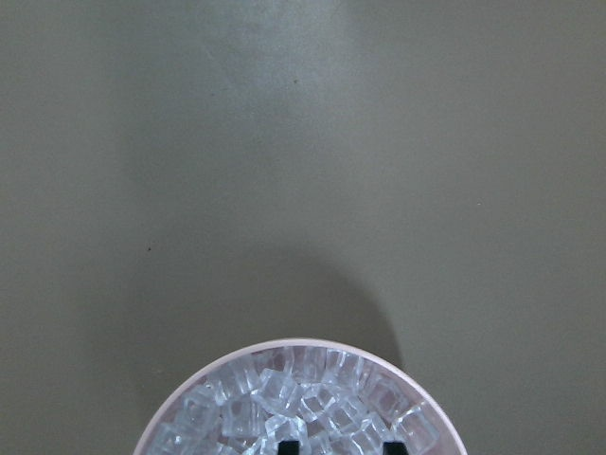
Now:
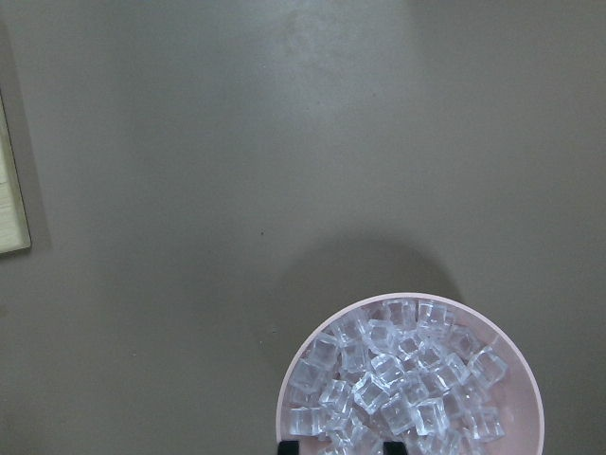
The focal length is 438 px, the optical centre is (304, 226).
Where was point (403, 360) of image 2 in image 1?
[309, 421]
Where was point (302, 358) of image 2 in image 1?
[163, 422]
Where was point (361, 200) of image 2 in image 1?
[275, 211]
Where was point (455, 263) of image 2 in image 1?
[388, 292]
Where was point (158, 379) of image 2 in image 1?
[10, 430]
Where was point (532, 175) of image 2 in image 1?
[484, 187]
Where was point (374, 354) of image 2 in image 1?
[269, 414]
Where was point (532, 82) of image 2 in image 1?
[487, 74]
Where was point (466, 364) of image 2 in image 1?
[388, 428]
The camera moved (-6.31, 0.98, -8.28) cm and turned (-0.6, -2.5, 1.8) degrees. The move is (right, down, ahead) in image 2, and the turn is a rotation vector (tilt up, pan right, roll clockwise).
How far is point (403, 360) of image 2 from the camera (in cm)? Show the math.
Same point in image 1: (309, 421)
Lens distortion: small
Corrected for the turn = (309, 421) rotated by (0.6, 2.5, -1.8) degrees = (334, 415)
Shift in x = 334 - 403 = -69 px
Pixels from centre = 334 - 304 = 30 px
Depth = (focal length · move right - pixels from centre · move ahead) / shift = (438 · (-6.31) - 30 · (-8.28)) / (-69) = (-2763.78 - (-248.4)) / (-69) = -2515.38 / (-69) = 36.5 cm
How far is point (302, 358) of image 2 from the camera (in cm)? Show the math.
Same point in image 1: (163, 422)
Lens distortion: small
Corrected for the turn = (163, 422) rotated by (0.6, 2.5, -1.8) degrees = (190, 418)
Shift in x = 190 - 302 = -112 px
Pixels from centre = 190 - 304 = -114 px
Depth = (focal length · move right - pixels from centre · move ahead) / shift = (438 · (-6.31) - (-114) · (-8.28)) / (-112) = (-2763.78 - 943.92) / (-112) = -3707.7 / (-112) = 33.1 cm
